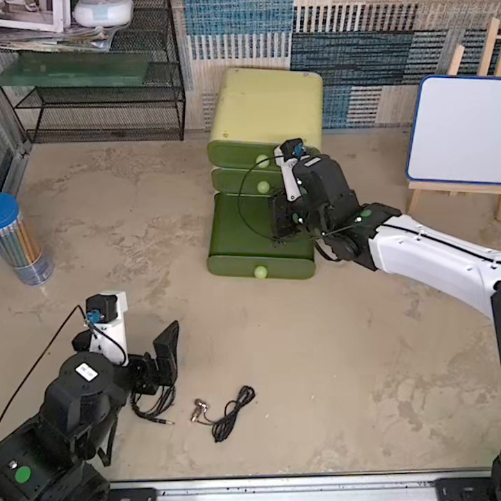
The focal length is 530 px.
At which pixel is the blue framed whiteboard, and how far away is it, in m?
(465, 121), 0.993 m
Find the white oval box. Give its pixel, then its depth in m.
(100, 10), 0.876 m
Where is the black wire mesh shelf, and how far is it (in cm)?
(103, 20), 88.0 cm
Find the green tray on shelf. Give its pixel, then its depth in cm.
(29, 69), 100.0 cm
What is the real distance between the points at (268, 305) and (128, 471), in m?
0.35
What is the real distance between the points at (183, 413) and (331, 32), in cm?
76.4
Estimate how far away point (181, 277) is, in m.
1.00
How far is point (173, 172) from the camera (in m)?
1.17
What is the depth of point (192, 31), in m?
1.06
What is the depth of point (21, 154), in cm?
124.5
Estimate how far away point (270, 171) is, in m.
0.91
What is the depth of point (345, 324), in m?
0.93
